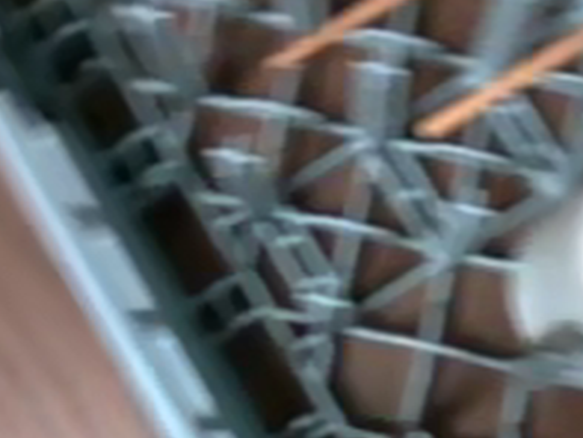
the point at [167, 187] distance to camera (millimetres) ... 380
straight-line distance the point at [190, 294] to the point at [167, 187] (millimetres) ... 43
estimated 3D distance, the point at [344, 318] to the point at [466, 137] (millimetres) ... 84
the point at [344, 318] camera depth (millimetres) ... 363
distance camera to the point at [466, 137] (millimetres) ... 374
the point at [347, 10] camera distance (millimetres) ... 391
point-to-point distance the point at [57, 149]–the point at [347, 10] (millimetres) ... 134
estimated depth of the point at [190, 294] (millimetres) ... 371
